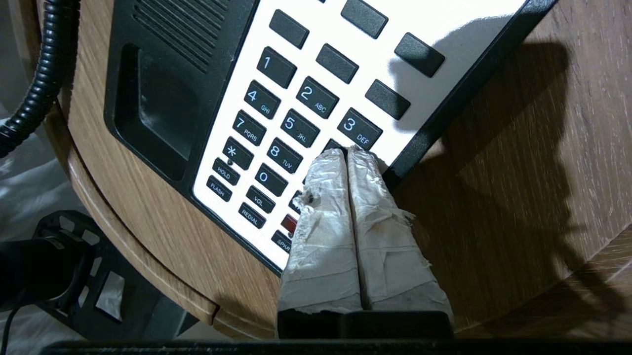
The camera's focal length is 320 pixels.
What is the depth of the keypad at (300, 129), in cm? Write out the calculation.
Real span ~ 1.5 cm
Edges: (285, 117), (314, 140)
Apparent span = sqrt((314 - 285)**2 + (140 - 117)**2) = 37 px
Distance = focal length * real span / apparent span = 320 * 1.5 / 37 = 13.0 cm
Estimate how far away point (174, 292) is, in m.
0.241
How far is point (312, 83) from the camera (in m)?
0.114
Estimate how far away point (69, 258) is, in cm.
42.1
